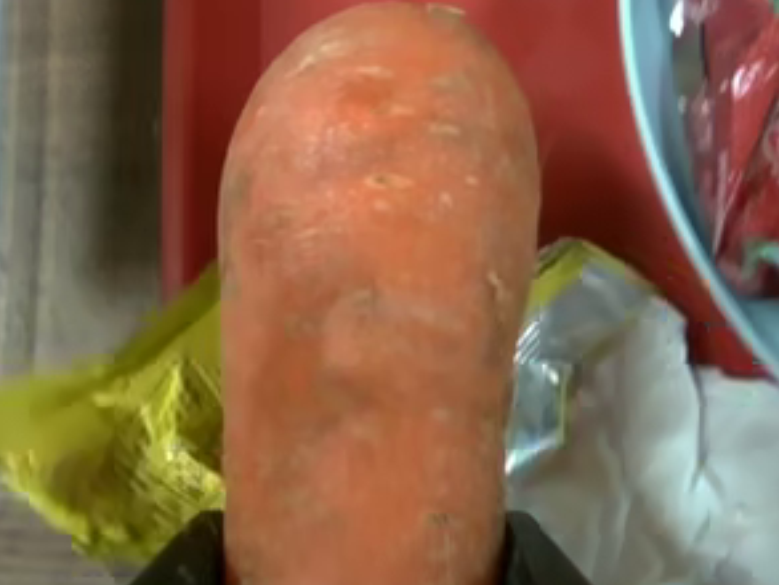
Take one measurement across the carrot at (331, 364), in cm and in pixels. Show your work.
Actual size: about 3.1 cm
Edges: (224, 364), (511, 364)
Size in pixels = 511 - 224 = 287 px
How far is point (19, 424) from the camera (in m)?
0.103
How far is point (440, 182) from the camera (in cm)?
9.0
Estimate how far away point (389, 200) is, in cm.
8.9
